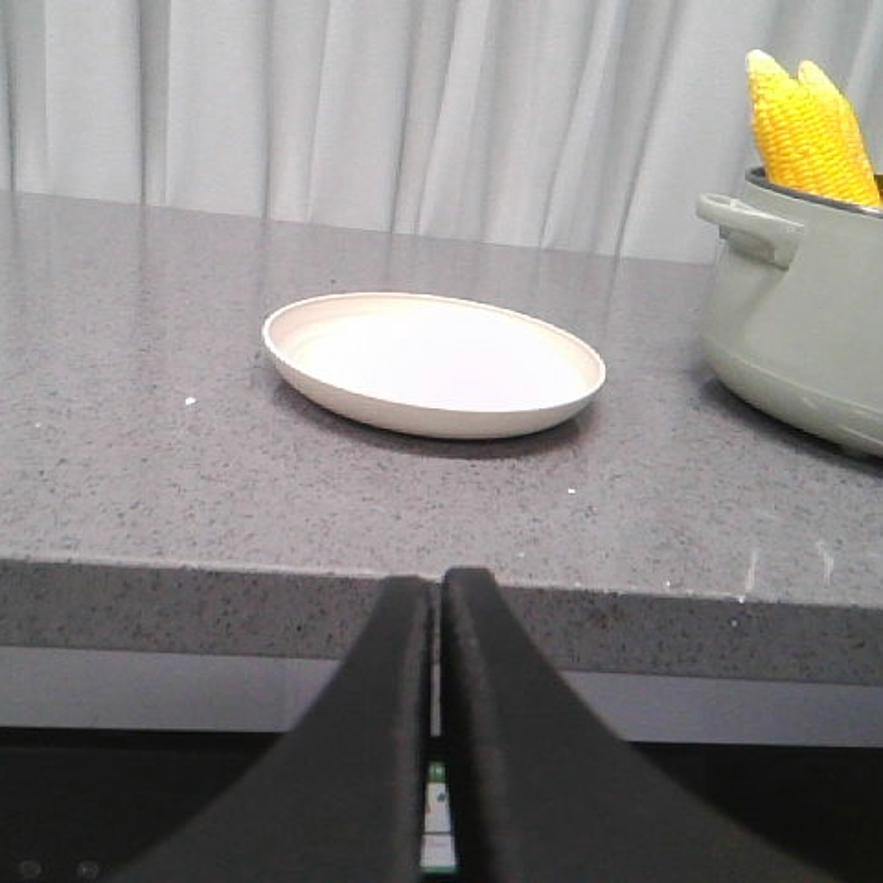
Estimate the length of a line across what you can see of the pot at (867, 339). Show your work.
Physical span ~ 12.5 cm
Opposite edges: (857, 449), (880, 211)
Span in the image = sqrt((880 - 857)**2 + (449 - 211)**2) = 239 px
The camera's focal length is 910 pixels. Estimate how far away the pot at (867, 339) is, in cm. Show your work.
Distance = focal length * physical span / span in the image = 910 * 12.5 / 239 = 47.6 cm
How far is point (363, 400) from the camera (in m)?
0.447
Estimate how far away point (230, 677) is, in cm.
36.6
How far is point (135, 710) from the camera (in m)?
0.374
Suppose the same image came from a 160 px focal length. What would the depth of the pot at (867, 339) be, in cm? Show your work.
Distance = focal length * physical span / span in the image = 160 * 12.5 / 239 = 8.4 cm
